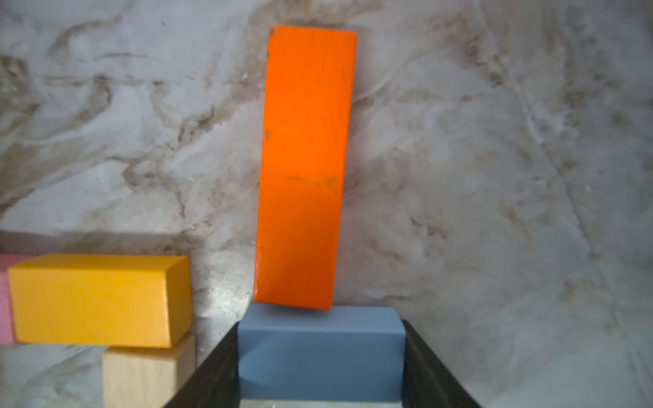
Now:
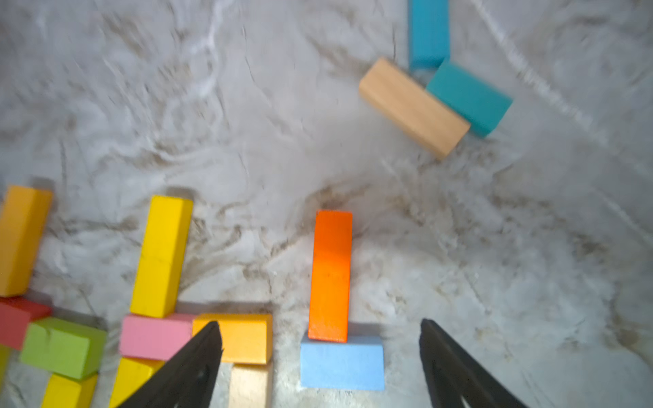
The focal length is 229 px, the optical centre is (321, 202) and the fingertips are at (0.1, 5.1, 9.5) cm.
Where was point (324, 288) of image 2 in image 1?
[288, 205]
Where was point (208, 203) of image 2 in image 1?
[27, 21]
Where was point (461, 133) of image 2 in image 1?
out of view
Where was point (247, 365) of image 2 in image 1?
[134, 349]
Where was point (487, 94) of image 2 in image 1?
out of view
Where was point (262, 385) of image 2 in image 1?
[167, 382]
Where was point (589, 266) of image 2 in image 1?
out of view
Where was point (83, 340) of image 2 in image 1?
out of view
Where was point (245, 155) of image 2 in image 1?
out of view
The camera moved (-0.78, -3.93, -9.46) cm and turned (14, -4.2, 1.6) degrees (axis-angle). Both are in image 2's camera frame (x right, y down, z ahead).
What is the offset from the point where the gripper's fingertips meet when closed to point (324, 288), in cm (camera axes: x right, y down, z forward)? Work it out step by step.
Same point in image 1: (288, 205)
Lens distortion: small, but non-square pixels can throw off triangulation
Depth by eye ≈ 17.2 cm
Right of the camera ≈ 0.2 cm
Down from the camera ≈ 6.0 cm
Offset = (right, down, depth) - fingertips = (0.2, 6.0, 17.2) - (0.1, 5.1, 9.5) = (0.1, 0.9, 7.7) cm
Between the fingers? no
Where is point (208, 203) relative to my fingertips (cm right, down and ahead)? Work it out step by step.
Same point in image 1: (27, 21)
Lens distortion: small
With the camera's turn undone = (27, 21) rotated by (-14, 4.2, -1.6) degrees = (97, 114)
Parallax in x = 97 - 208 = -111 px
Pixels from centre = 97 - 321 = -224 px
Depth = (focal length * move right - pixels from centre * move ahead) / parallax = (229 * (-0.78) - (-224) * (-9.46)) / (-111) = (-178.62 - 2119.04) / (-111) = -2297.66 / (-111) = 20.7 cm
Right of the camera = (x - centre x) * depth / focal length = (208 - 321) * 20.7 / 229 = -10.2 cm
Down from the camera = (y - centre y) * depth / focal length = (203 - 202) * 20.7 / 229 = 0.1 cm
Offset = (right, down, depth) - fingertips = (-10.2, 0.1, 20.7) - (0.1, 5.1, 9.5) = (-10.3, -5.0, 11.2) cm
Between the fingers? no
